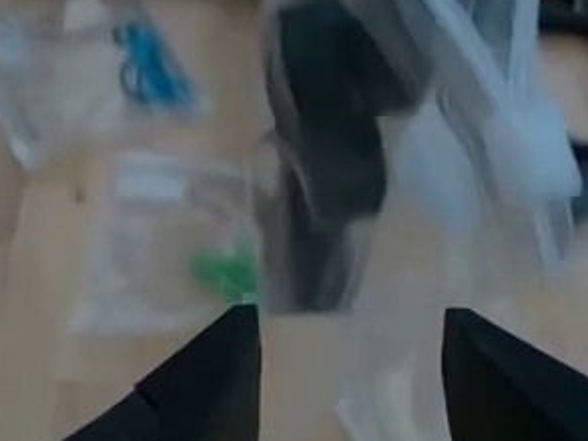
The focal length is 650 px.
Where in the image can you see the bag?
(406, 103)

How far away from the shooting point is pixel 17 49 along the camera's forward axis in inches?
20.19

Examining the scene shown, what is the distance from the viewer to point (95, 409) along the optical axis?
385mm

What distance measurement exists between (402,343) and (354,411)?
61mm

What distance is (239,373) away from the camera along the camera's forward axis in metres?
0.081

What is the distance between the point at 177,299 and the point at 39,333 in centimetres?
8.9

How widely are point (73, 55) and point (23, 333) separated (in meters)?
0.237

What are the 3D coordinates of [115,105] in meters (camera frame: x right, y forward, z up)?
(-0.138, 0.501, 0.089)

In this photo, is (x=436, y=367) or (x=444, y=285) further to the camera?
(x=444, y=285)

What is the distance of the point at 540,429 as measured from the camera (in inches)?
2.73

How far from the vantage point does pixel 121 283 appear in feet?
1.404

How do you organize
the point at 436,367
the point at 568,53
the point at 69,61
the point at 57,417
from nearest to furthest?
the point at 57,417
the point at 436,367
the point at 69,61
the point at 568,53

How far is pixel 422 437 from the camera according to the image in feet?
1.366

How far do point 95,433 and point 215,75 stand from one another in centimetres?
50.1

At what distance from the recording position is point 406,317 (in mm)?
458

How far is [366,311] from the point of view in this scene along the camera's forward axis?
0.454m

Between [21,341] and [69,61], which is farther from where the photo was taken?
[69,61]

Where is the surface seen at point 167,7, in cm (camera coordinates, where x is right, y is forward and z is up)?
(-11.2, 57.3, 18.8)
